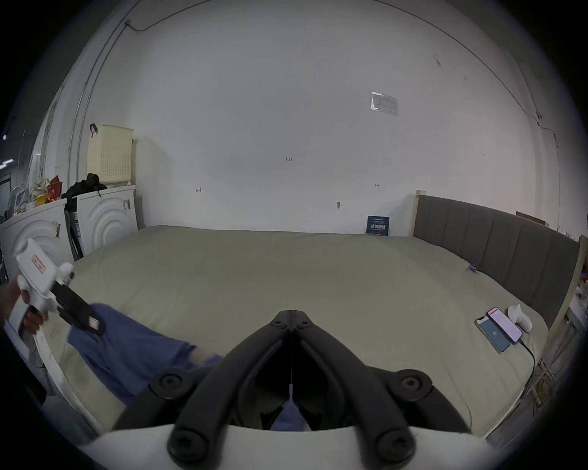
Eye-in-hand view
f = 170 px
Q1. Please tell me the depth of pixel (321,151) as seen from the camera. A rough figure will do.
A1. 102 centimeters

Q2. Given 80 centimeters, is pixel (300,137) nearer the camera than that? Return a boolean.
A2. False

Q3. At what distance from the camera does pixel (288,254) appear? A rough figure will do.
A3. 73 centimeters

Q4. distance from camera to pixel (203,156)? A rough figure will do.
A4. 102 centimeters

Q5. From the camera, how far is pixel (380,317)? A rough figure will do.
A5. 36 centimeters

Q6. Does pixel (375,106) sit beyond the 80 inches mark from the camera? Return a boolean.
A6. False

